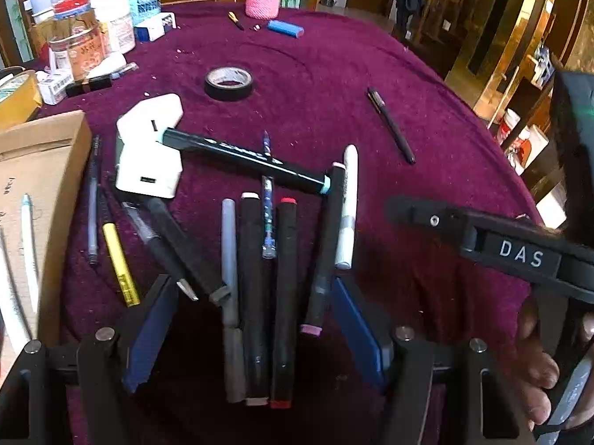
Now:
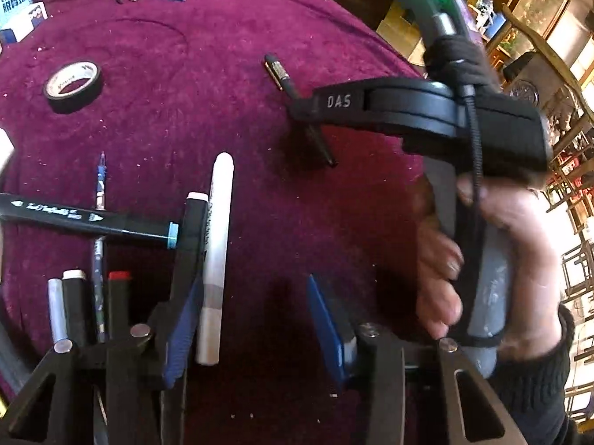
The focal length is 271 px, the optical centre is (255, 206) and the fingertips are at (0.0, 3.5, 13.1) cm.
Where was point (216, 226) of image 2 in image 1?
[350, 184]
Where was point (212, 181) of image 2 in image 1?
[345, 159]
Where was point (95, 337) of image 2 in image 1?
[264, 239]
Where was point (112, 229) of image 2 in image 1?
[288, 171]
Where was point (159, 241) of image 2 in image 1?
[317, 185]
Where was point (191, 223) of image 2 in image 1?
[337, 179]
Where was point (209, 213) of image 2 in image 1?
[346, 176]
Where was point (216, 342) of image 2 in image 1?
[350, 252]
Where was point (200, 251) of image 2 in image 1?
[342, 196]
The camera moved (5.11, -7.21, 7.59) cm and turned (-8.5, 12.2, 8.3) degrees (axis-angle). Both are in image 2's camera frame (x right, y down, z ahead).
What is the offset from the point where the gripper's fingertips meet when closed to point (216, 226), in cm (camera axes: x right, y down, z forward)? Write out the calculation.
Same point in image 1: (350, 184)
Lens distortion: small
With the camera's turn undone = (350, 184) rotated by (8.5, -12.2, -8.3) degrees = (284, 136)
Parallax in y = 136 - 226 = -90 px
Pixels from centre = 136 - 206 = -70 px
Depth = (focal length × move down - pixels from centre × move ahead) / parallax = (271 × (-7.21) - (-70) × 7.59) / (-90) = (-1953.91 - (-531.3)) / (-90) = -1422.61 / (-90) = 15.8 cm
Right of the camera = (x - centre x) × depth / focal length = (216 - 255) × 15.8 / 271 = -2.3 cm
Down from the camera = (y - centre y) × depth / focal length = (226 - 206) × 15.8 / 271 = 1.2 cm
From the fingertips = (right, down, depth) - fingertips = (-2.3, 1.2, 15.8) - (0.0, 3.5, 13.1) = (-2.3, -2.3, 2.7) cm
Is that point where the fingertips would close? no
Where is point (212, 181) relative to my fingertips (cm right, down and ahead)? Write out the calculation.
Same point in image 1: (345, 159)
Lens distortion: small
With the camera's turn undone = (345, 159) rotated by (8.5, -12.2, -8.3) degrees = (276, 111)
Parallax in y = 111 - 181 = -70 px
Pixels from centre = 111 - 206 = -95 px
Depth = (focal length × move down - pixels from centre × move ahead) / parallax = (271 × (-7.21) - (-95) × 7.59) / (-70) = (-1953.91 - (-721.05)) / (-70) = -1232.86 / (-70) = 17.6 cm
Right of the camera = (x - centre x) × depth / focal length = (212 - 255) × 17.6 / 271 = -2.8 cm
Down from the camera = (y - centre y) × depth / focal length = (181 - 206) × 17.6 / 271 = -1.6 cm
From the fingertips = (right, down, depth) - fingertips = (-2.8, -1.6, 17.6) - (0.0, 3.5, 13.1) = (-2.8, -5.1, 4.5) cm
Is that point where the fingertips would close? no
